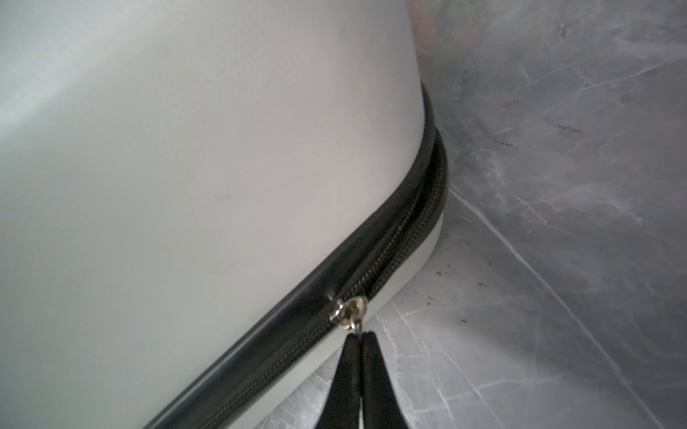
Query: In the real world, how wide is the slider?
Result: ~1.1 centimeters.
Query: What's the distance from my viewpoint to the slider?
Result: ~8.5 centimeters.
Query: distance between the luggage at x=185, y=167 and the slider at x=351, y=310?
Result: ~6.5 centimeters.
